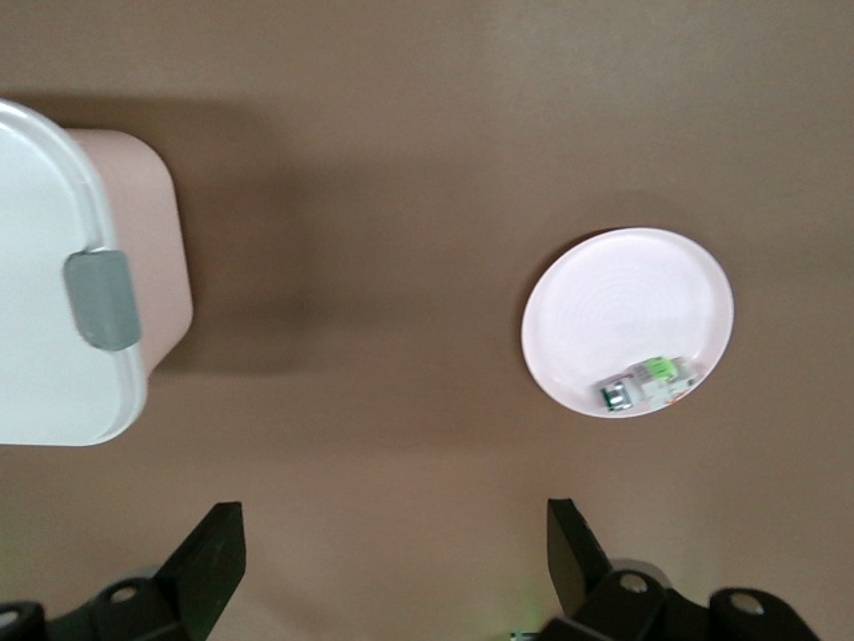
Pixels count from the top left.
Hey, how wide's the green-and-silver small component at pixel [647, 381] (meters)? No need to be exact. Maybe 0.04 meters.
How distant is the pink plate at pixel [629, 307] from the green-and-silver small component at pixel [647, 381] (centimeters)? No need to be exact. Around 7 centimeters.
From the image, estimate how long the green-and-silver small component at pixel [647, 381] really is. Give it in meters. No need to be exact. 0.09 meters end to end.
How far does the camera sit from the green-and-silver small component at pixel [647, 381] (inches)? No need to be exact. 18 inches from the camera.
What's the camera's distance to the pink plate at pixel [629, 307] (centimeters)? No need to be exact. Approximately 47 centimeters.
